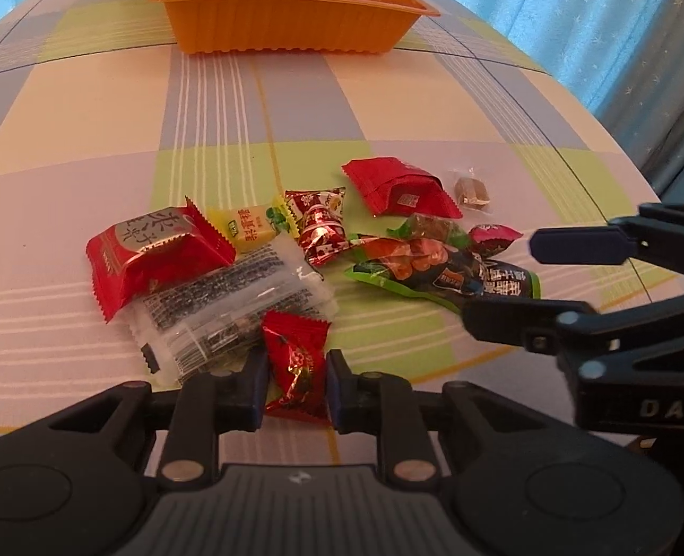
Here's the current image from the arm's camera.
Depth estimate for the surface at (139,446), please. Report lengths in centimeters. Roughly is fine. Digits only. 7
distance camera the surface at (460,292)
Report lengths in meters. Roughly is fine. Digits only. 0.20
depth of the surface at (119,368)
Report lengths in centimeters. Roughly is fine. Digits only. 15
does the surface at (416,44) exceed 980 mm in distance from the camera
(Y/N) N
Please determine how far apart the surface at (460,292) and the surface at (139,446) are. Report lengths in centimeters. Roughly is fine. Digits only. 17
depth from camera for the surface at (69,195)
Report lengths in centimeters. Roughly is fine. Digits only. 19
